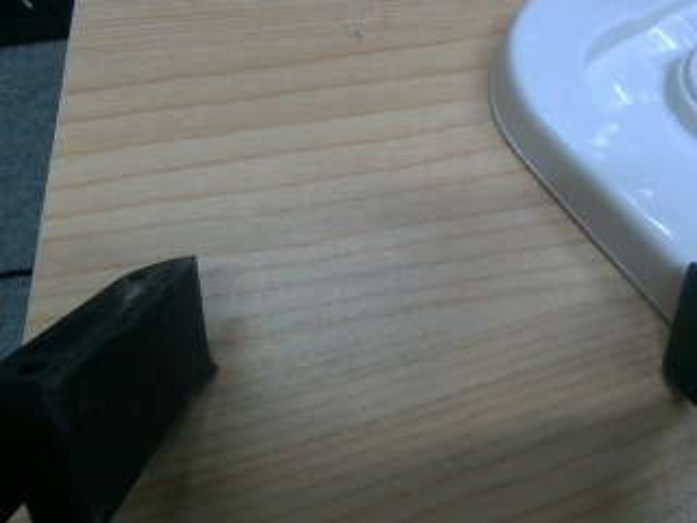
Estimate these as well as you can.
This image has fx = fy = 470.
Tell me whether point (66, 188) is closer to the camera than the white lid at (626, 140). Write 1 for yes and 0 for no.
0

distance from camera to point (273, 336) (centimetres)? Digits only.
10.4

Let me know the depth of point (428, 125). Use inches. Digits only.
4.9

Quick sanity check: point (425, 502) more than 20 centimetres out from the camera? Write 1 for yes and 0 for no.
0

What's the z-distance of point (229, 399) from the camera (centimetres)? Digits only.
9.9

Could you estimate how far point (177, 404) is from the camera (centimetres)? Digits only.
7.9

